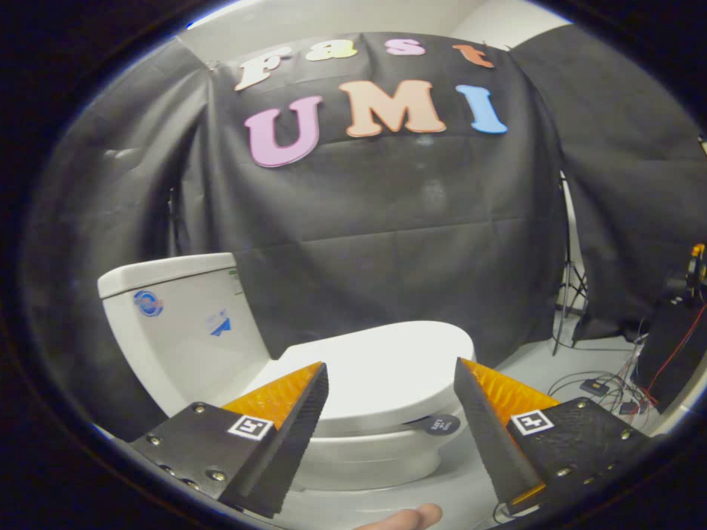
### I'd like the distance from the camera to the spot at [211, 189].
Estimated at 80.2 centimetres.

### How far is the pale grey floor at [543, 361] from where the picture was taken?
71.6 centimetres or so.

### Relative to the camera, is the spot at [574, 319] nearer than the spot at [553, 191]?
no

### Depth estimate for the thin stand at [569, 279], please.
It's about 79.8 centimetres away.

### distance from the pale grey floor at [543, 361] to the spot at [271, 147]?
It's about 146.1 centimetres.

